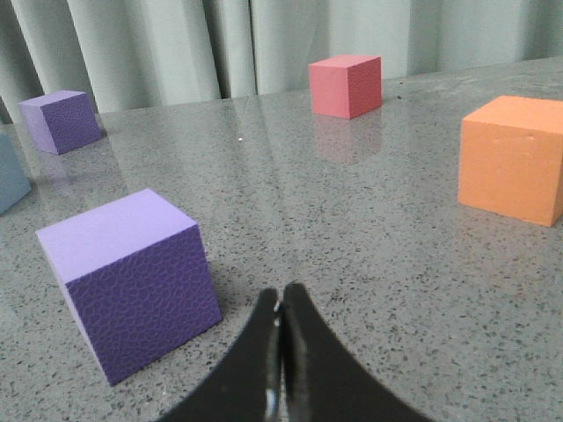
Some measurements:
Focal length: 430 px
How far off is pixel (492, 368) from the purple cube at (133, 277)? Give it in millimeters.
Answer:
159 millimeters
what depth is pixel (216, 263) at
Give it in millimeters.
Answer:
279 millimeters
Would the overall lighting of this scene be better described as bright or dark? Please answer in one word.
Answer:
Bright
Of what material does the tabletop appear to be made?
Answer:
Granite or a similar speckled stone
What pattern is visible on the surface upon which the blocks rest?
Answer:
The surface has a fine, speckled pattern in shades of grey.
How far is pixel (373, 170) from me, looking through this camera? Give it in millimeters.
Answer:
376 millimeters
